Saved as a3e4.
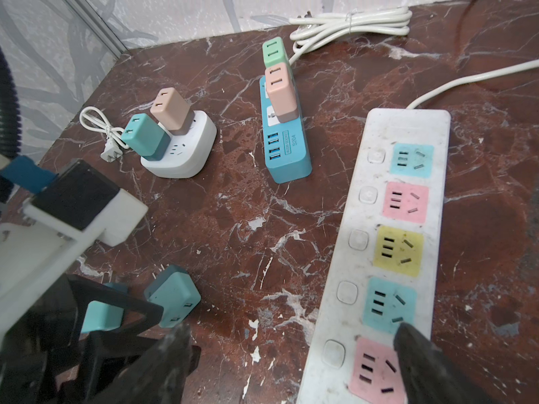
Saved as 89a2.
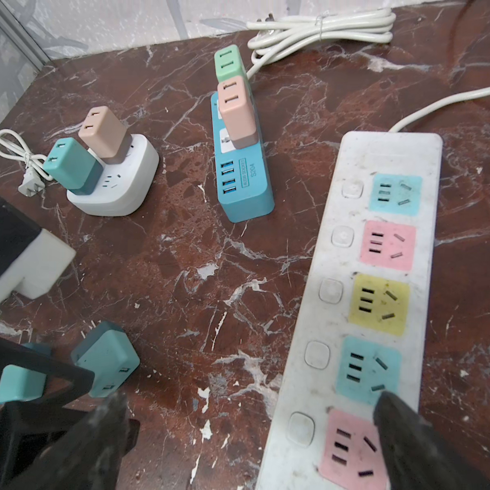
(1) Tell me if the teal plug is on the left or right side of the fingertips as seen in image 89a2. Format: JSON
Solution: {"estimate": "left"}
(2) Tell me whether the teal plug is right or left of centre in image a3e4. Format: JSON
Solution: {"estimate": "left"}
